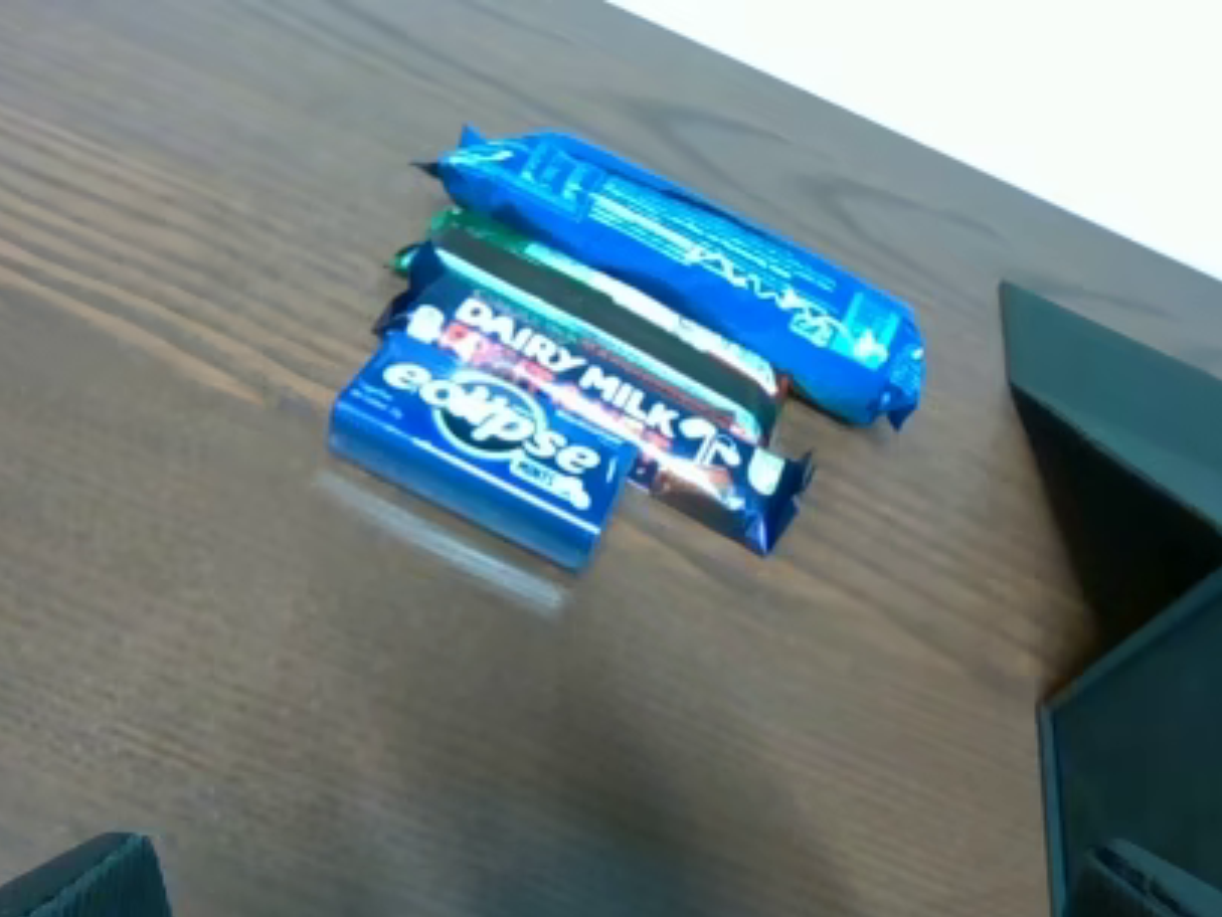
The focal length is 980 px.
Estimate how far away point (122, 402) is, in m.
0.259
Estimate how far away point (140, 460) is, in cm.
25.0
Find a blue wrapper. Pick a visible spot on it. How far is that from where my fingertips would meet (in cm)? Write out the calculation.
Where the fingertips would meet: at (597, 889), depth ≈ 9.5 cm
Blue wrapper: at (544, 182), depth ≈ 32.2 cm
Forward = object depth − fingertip depth = 32.2 − 9.5 = 22.7 cm
Right of the fingertips ≈ -2.0 cm
Down from the fingertips ≈ -15.2 cm
Distance = √(forward² + right² + down²) = √(22.7² + (-2.0)² + (-15.2)²) = 27.4 cm
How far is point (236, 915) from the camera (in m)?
0.194
